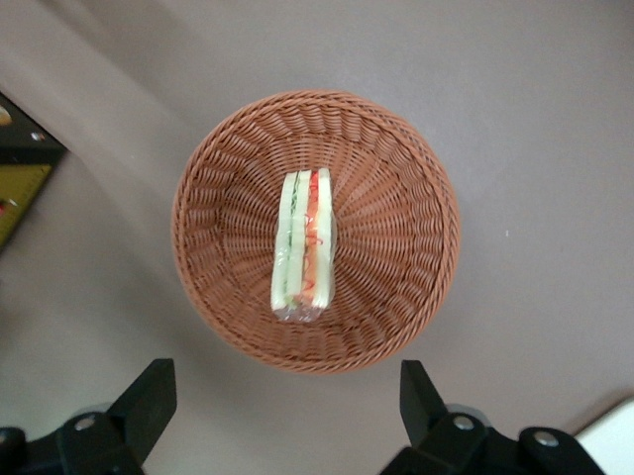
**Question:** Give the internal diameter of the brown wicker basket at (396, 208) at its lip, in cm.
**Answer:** 27.4 cm

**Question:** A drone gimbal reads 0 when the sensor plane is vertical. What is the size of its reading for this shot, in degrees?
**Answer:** 77 degrees

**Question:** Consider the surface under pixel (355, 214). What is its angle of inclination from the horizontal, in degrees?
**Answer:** 4 degrees

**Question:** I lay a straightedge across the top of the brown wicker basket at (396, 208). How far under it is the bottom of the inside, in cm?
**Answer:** 4.1 cm

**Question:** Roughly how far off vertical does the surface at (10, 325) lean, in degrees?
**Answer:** 90 degrees

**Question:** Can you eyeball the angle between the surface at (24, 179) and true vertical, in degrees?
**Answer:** 1 degree

